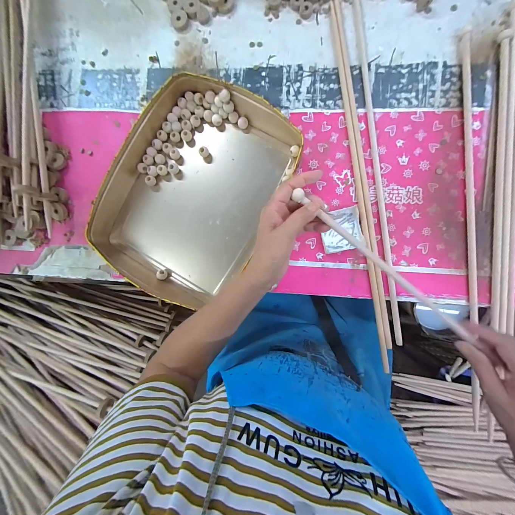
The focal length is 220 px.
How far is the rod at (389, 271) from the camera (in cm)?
30.3
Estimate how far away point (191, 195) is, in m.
0.39
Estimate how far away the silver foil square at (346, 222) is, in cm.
41.4
